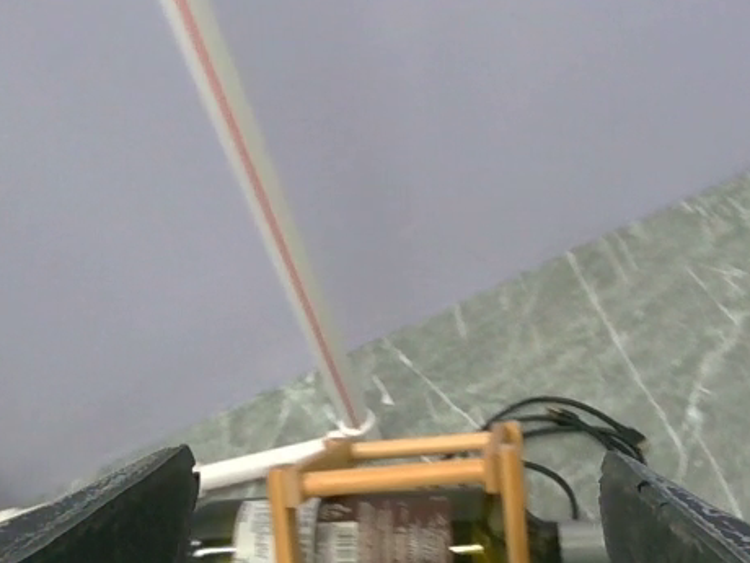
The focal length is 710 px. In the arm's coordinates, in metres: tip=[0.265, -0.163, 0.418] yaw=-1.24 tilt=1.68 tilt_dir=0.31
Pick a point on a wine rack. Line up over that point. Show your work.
Wine rack: at (516, 560)
Going straight down, the gripper lands: below the image
Gap right in the image ≈ 0.020 m
Gap up in the image ≈ 0.093 m
Image right, in the arm's axes = (cos(yaw), sin(yaw)) = (cos(-1.24), sin(-1.24)) = (0.325, -0.946)
Image up, in the arm's axes = (-sin(yaw), cos(yaw)) = (0.946, 0.325)
Move = gap right * image right + gap up * image up = 0.020 * (0.325, -0.946) + 0.093 * (0.946, 0.325) = (0.094, 0.011) m
New position = tip + move = (0.265, -0.163) + (0.094, 0.011) = (0.359, -0.152) m
Length of the move = sqrt(0.094^2 + 0.011^2) = 0.095 m
Lined up to begin with (within 0.02 m)? 0.095 >= 0.02, so no
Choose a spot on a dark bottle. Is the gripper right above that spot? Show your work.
Dark bottle: at (387, 552)
Going straight down, the gripper lands: below the image
Gap right in the image ≈ -0.051 m
Gap up in the image ≈ 0.120 m
Image right, in the arm's axes = (cos(yaw), sin(yaw)) = (cos(-1.24), sin(-1.24)) = (0.325, -0.946)
Image up, in the arm's axes = (-sin(yaw), cos(yaw)) = (0.946, 0.325)
Move = gap right * image right + gap up * image up = -0.051 * (0.325, -0.946) + 0.120 * (0.946, 0.325) = (0.097, 0.087) m
New position = tip + move = (0.265, -0.163) + (0.097, 0.087) = (0.362, -0.076) m
Length of the move = sqrt(0.097^2 + 0.087^2) = 0.130 m
Lined up (within 0.02 m)? 0.130 >= 0.02, so no
